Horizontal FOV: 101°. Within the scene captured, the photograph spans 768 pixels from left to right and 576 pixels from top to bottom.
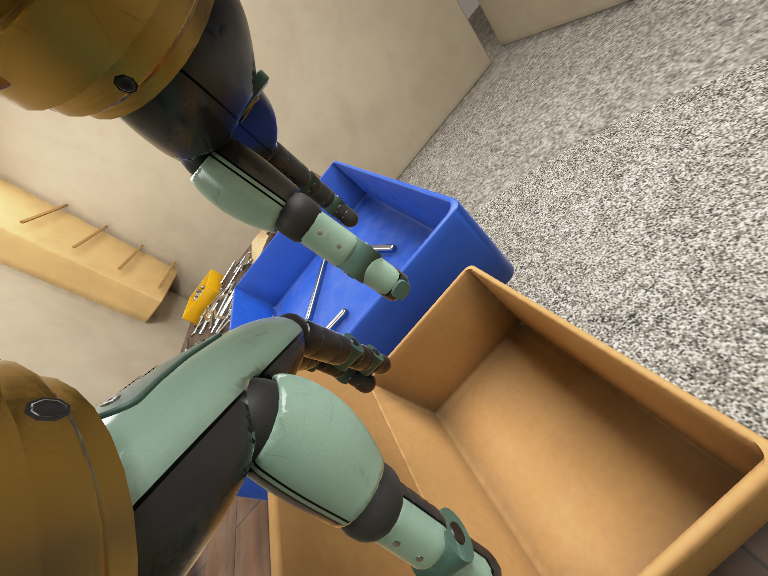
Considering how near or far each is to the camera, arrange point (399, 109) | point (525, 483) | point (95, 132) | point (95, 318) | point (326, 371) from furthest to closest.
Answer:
point (399, 109) → point (95, 132) → point (95, 318) → point (525, 483) → point (326, 371)

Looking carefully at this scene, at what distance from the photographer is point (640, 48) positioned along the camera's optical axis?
149.3 cm

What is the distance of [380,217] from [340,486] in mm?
733

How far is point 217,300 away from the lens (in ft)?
5.200

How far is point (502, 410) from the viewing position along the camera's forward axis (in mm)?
326

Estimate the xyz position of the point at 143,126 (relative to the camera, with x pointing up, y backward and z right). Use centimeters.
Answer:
(4.5, -8.7, -6.7)

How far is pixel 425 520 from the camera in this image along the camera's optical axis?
0.085 m

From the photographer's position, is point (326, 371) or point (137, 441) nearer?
point (137, 441)

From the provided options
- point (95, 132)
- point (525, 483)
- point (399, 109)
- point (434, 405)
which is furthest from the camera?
point (399, 109)

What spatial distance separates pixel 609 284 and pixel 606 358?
1032mm

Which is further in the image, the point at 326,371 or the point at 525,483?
the point at 525,483

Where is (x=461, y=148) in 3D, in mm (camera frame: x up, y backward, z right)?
(977, -2202, 543)

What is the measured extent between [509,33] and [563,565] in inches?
126.76

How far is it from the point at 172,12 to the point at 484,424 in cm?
36.6

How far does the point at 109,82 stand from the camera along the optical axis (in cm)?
6.5

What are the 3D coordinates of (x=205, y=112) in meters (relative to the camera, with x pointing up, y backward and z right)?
(0.050, -0.090, -0.051)

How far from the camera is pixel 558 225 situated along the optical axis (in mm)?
1295

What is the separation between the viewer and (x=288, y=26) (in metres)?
2.016

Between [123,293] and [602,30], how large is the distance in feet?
10.289

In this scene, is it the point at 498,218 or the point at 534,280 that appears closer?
the point at 534,280

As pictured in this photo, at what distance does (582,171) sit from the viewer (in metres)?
1.353

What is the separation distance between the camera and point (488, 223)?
63.02 inches

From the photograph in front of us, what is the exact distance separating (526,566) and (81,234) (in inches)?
104.11
